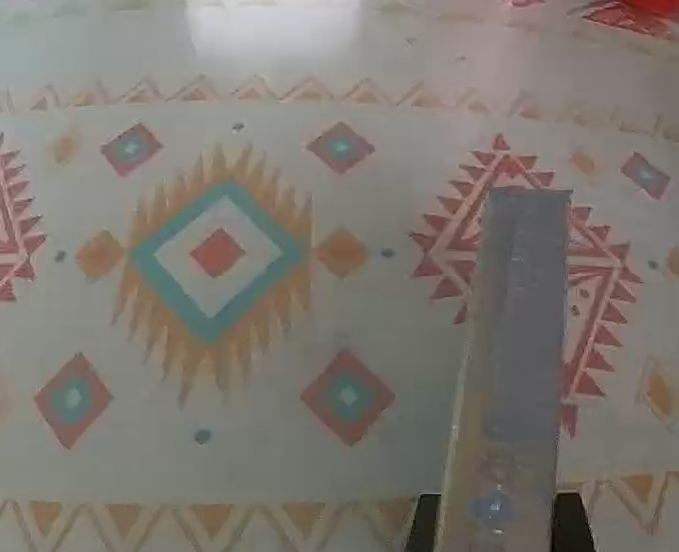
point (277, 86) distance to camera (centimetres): 22.3
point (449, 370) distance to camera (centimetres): 15.5
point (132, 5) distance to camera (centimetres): 26.0
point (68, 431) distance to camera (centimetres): 14.0
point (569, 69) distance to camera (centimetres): 25.1
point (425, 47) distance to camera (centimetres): 24.7
